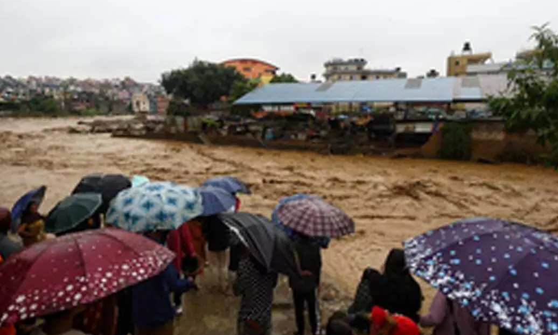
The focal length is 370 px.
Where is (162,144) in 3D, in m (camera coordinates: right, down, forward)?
(-7.39, -1.44, 23.19)

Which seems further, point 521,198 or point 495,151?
point 495,151

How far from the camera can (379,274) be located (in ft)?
9.14

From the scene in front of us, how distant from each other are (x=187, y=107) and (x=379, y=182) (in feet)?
88.9

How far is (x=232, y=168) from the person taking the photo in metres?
15.7

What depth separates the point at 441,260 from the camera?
2.08m

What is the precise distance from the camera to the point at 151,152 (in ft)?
66.8

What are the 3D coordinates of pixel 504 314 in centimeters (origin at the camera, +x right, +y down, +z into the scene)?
(103, 67, 169)

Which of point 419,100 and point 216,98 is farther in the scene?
point 216,98

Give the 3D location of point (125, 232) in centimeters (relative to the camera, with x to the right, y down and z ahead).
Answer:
(-91, 38, 215)

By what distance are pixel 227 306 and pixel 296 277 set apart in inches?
60.8

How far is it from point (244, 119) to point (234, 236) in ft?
67.5

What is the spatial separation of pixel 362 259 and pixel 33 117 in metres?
66.9

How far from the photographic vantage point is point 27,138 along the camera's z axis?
89.8 ft

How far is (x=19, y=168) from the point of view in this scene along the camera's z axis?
15.2 metres

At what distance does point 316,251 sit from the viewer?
10.7ft

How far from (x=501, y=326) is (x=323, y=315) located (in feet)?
9.50

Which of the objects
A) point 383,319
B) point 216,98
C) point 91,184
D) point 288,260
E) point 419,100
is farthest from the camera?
point 216,98

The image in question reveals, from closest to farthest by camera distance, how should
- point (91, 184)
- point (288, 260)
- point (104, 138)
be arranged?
point (288, 260)
point (91, 184)
point (104, 138)

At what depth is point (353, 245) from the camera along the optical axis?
7141 millimetres

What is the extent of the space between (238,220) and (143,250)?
92cm

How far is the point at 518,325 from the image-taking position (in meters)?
1.65

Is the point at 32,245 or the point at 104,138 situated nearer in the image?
the point at 32,245
